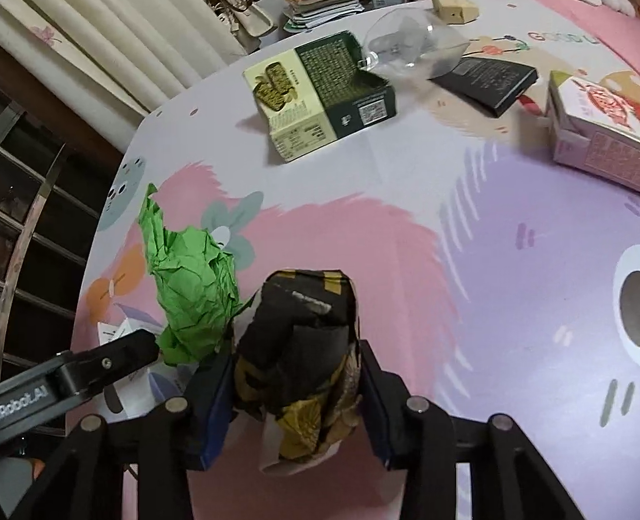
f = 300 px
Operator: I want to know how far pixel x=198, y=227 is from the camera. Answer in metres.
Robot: 0.215 m
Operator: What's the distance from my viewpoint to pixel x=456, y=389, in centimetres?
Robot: 11.2 cm
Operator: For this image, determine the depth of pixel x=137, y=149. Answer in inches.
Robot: 13.8 in
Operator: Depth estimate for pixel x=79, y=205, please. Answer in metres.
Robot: 0.476 m
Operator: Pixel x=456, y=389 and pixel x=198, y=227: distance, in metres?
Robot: 0.202 m
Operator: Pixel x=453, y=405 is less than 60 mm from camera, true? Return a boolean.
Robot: false
